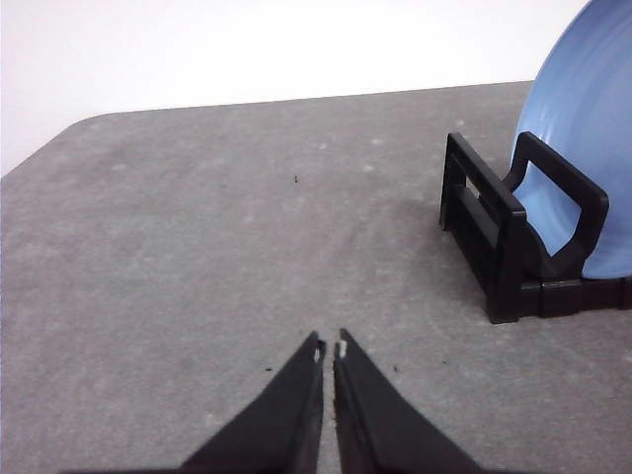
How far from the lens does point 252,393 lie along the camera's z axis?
9.76 inches

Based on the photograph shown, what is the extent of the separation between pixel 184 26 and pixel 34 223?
0.371 m

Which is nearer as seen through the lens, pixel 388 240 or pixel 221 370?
pixel 221 370

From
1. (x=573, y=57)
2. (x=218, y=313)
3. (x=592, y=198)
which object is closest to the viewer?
(x=592, y=198)

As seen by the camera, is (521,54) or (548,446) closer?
(548,446)

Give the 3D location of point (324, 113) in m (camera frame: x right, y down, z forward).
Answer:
(-0.006, -0.176, 0.642)

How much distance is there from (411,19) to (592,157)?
0.418 m

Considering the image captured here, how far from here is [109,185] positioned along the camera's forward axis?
0.488 m

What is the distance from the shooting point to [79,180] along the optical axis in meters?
0.504

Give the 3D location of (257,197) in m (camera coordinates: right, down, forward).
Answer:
(-0.070, -0.037, 0.439)

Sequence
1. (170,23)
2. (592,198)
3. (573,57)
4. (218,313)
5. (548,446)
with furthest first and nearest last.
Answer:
(170,23)
(573,57)
(218,313)
(592,198)
(548,446)

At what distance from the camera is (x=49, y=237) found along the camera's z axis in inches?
15.89

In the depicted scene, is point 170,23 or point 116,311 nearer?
point 116,311

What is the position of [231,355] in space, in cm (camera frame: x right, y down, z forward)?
(-5.9, 7.2, 27.2)

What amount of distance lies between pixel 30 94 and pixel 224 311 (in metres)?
0.612

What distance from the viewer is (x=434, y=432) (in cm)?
7.8

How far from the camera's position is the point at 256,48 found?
66.5cm

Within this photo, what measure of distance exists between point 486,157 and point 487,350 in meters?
0.275

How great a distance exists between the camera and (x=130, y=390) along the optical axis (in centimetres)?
25.6

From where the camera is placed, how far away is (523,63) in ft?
2.234

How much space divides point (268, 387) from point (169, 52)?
685mm

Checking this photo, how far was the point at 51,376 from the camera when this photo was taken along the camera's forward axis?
0.269 meters

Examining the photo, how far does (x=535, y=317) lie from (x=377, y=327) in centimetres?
9.8
